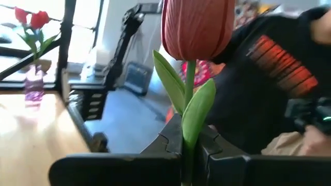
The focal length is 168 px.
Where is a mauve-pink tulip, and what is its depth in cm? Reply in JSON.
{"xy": [199, 26], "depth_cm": 8.8}
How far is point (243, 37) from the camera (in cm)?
58.2
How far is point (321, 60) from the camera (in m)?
0.473
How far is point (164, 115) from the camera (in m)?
2.936
